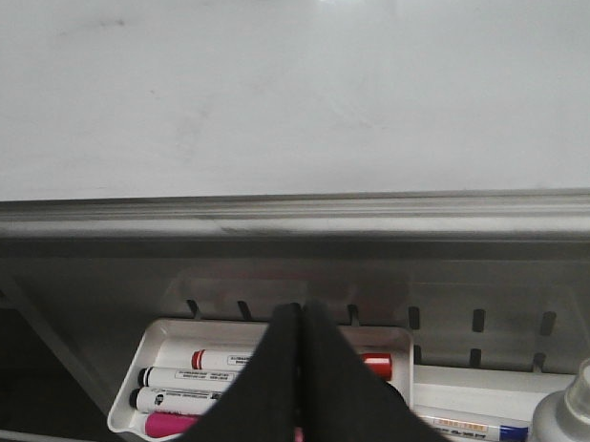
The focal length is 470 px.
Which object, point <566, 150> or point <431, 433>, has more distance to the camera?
Point <566, 150> lies farther out.
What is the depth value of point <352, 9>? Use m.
Point <352, 9> sits about 0.212 meters away.
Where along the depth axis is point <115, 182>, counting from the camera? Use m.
Point <115, 182> sits about 0.243 meters away.
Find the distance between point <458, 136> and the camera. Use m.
That's 0.204 meters.
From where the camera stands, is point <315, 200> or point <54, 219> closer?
The nearer one is point <315, 200>.
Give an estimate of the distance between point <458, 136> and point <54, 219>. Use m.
About 0.207 meters.
